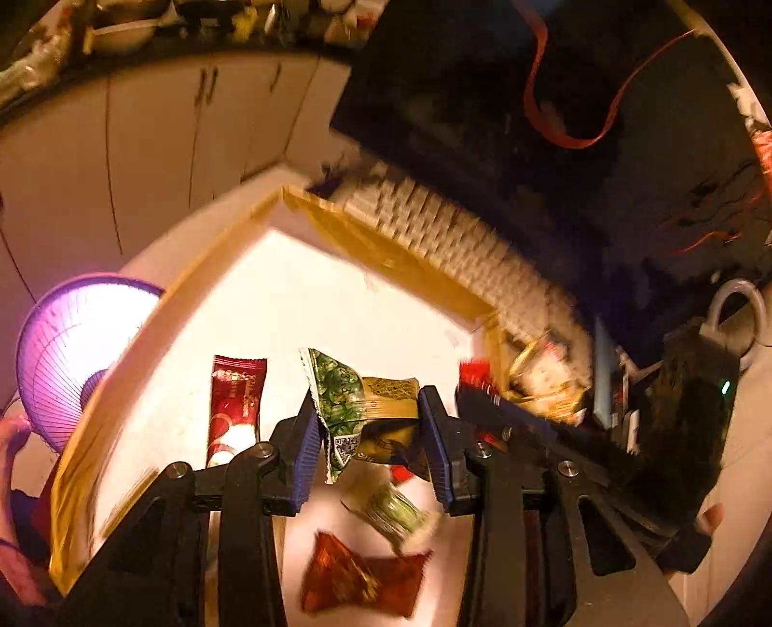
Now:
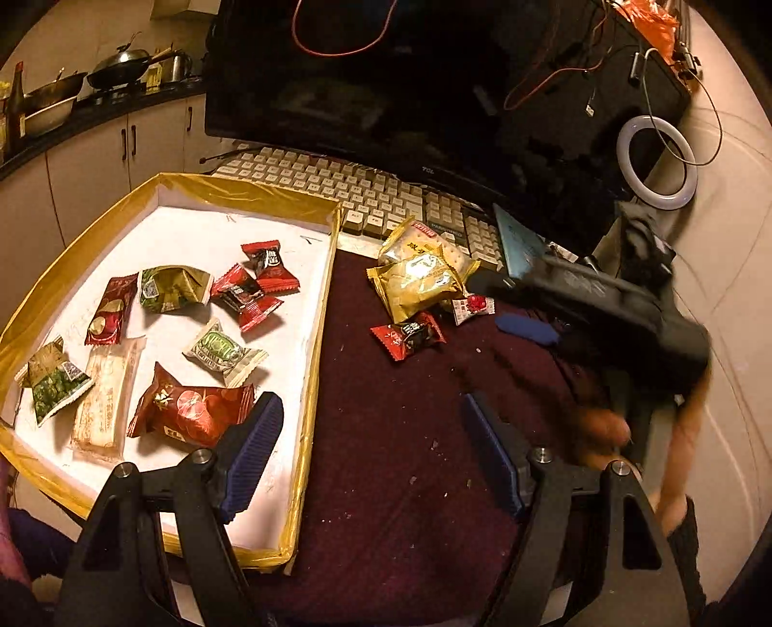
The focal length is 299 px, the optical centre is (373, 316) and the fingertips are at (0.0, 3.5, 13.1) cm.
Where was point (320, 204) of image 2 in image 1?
[477, 304]
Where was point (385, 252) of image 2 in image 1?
[518, 370]
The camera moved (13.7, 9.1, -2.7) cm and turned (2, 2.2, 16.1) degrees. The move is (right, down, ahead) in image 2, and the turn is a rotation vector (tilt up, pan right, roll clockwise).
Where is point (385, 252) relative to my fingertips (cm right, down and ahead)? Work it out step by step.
Match in image 1: (518, 370)
Lens distortion: too large to triangulate
Depth ≈ 30.5 cm
Right of the camera ≈ 1.2 cm
Down from the camera ≈ -6.7 cm
From the fingertips = (right, down, depth) - fingertips = (1.2, -6.7, 30.5) - (0.0, 3.5, 13.1) = (1.2, -10.2, 17.4) cm
Would the fingertips close on that exact spot? no
